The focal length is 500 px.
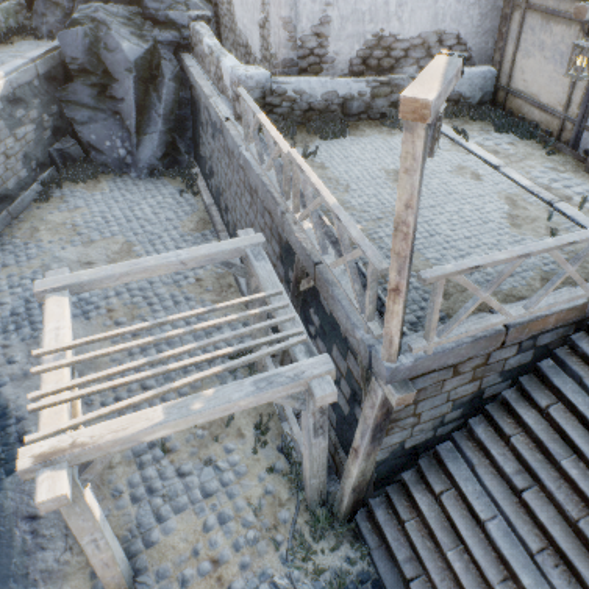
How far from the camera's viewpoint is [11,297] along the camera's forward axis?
11.9m

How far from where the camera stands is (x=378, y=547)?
722cm

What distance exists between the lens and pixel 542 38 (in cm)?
928

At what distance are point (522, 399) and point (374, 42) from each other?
7970 mm

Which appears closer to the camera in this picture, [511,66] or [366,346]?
[366,346]

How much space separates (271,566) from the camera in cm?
732

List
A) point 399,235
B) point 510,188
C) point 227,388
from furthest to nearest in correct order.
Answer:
1. point 510,188
2. point 227,388
3. point 399,235

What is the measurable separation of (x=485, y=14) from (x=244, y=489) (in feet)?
35.3

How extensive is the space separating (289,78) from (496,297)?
22.1 ft

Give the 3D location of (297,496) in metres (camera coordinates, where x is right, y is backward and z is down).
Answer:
(0.09, -7.99, 3.02)

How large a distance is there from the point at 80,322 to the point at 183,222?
4.14m

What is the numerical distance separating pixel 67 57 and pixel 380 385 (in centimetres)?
1490

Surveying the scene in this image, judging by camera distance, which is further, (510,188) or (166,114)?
(166,114)

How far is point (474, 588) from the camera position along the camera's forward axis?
6.24 meters

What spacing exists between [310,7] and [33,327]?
28.9ft

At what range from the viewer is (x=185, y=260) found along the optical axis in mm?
7583

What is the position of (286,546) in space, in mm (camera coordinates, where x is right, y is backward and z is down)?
(-65, -7507, 3514)

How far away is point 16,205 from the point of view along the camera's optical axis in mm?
14569

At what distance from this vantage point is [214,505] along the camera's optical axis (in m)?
8.02

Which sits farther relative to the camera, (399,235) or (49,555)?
(49,555)

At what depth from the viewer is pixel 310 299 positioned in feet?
26.4

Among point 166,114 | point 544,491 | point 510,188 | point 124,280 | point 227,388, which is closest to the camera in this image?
point 227,388

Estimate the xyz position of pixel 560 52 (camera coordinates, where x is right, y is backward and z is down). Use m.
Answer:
(5.24, -8.98, -4.78)
